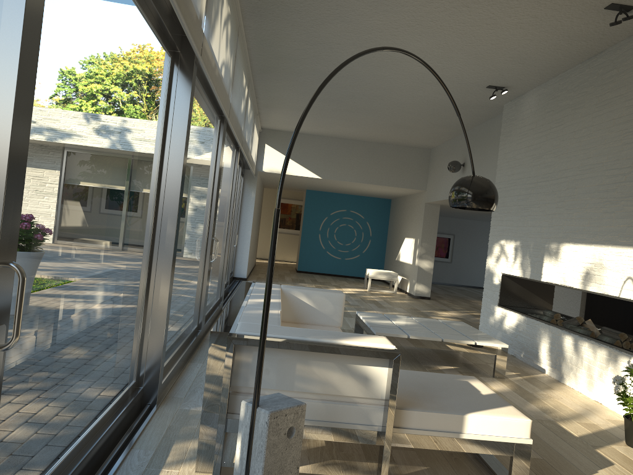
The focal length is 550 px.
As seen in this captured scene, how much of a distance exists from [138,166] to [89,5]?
0.97 m

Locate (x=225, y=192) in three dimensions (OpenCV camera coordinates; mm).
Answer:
(-1042, -432, 6266)

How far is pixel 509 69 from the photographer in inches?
227

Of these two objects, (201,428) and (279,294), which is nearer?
(201,428)

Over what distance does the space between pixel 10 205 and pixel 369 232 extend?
43.7ft

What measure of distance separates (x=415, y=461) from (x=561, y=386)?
8.70 ft

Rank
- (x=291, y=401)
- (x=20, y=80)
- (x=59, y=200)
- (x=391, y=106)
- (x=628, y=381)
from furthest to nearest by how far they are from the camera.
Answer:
(x=391, y=106) > (x=628, y=381) > (x=291, y=401) > (x=59, y=200) > (x=20, y=80)

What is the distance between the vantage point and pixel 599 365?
4505mm

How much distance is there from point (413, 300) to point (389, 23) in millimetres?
6813

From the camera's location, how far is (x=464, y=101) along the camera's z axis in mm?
7199

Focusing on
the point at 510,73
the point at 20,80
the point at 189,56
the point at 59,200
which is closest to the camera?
the point at 20,80

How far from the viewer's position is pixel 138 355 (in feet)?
10.5

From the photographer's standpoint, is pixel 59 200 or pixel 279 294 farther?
pixel 279 294

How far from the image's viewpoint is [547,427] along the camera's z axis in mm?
3692

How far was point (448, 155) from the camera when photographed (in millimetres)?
9908

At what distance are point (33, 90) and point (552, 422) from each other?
3.75 meters

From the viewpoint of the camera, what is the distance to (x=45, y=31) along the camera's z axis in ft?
5.21

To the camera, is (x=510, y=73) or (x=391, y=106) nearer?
(x=510, y=73)

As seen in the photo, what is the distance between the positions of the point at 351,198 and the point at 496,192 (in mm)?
11374

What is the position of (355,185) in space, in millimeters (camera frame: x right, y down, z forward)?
(831, -958, 11791)

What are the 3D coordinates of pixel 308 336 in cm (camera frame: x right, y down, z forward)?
(-4, 49, 254)

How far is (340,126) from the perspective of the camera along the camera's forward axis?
982cm

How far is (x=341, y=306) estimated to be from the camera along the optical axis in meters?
4.51
